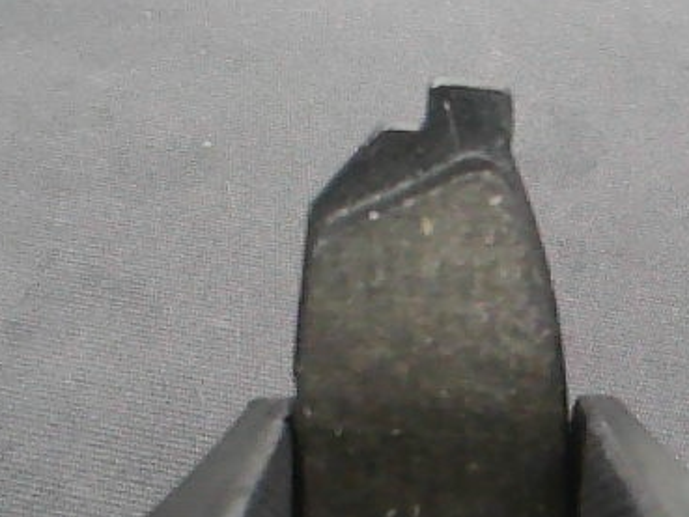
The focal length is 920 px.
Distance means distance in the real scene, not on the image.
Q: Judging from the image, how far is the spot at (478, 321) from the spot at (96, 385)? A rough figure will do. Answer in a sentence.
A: I get 0.29 m.
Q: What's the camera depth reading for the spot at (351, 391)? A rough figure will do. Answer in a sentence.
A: Its depth is about 0.11 m.
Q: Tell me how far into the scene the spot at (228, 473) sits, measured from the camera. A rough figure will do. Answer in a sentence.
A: Its depth is about 0.10 m.
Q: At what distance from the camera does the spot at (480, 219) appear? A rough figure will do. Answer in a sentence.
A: That's 0.12 m.
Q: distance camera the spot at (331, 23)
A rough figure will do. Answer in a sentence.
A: It's roughly 0.52 m from the lens.
